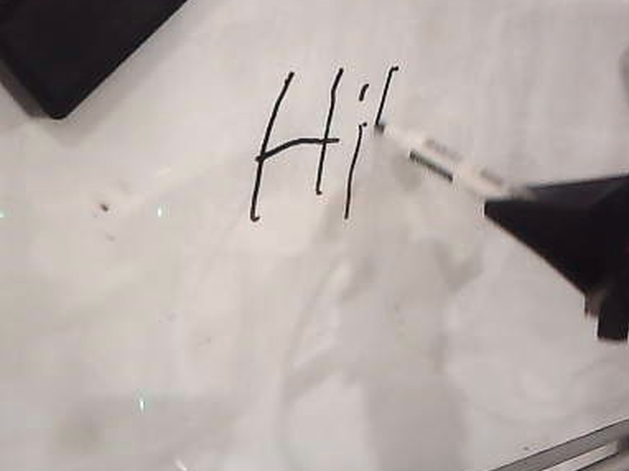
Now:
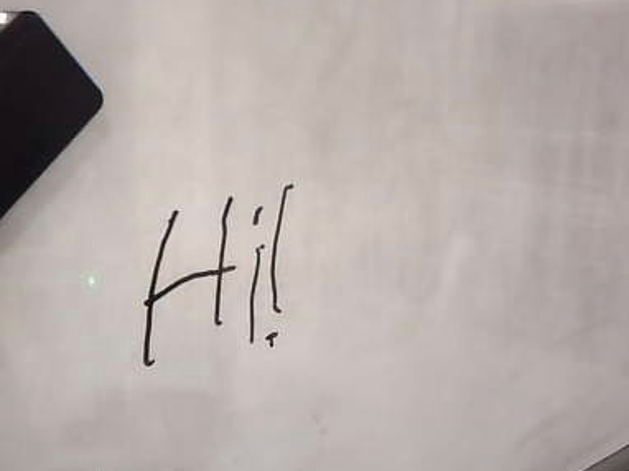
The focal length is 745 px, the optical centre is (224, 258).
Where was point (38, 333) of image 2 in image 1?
[163, 168]
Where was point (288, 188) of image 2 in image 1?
[394, 70]
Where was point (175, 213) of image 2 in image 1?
[291, 74]
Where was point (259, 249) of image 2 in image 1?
[362, 126]
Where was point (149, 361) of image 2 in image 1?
[254, 217]
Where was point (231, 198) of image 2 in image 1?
[342, 70]
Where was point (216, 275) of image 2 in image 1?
[321, 145]
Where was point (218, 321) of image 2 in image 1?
[318, 191]
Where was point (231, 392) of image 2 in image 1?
[323, 264]
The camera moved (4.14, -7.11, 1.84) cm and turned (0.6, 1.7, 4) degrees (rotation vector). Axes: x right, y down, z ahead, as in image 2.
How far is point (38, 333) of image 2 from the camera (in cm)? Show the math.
Same point in image 1: (163, 168)
Lens distortion: small
Corrected for the turn = (163, 168) rotated by (-0.6, -1.7, -4) degrees = (135, 181)
Shift in y = 181 - 333 = -152 px
Pixels from centre = 181 - 258 = -77 px
Depth = (focal length * move down - pixels from centre * move ahead) / shift = (745 * (-7.11) - (-77) * 1.84) / (-152) = (-5296.95 - (-141.68)) / (-152) = -5155.27 / (-152) = 33.9 cm
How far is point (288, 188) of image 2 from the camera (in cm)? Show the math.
Same point in image 1: (394, 70)
Lens distortion: small
Corrected for the turn = (394, 70) rotated by (-0.6, -1.7, -4) degrees = (357, 69)
Shift in y = 69 - 188 = -119 px
Pixels from centre = 69 - 258 = -189 px
Depth = (focal length * move down - pixels from centre * move ahead) / shift = (745 * (-7.11) - (-189) * 1.84) / (-119) = (-5296.95 - (-347.76)) / (-119) = -4949.19 / (-119) = 41.6 cm
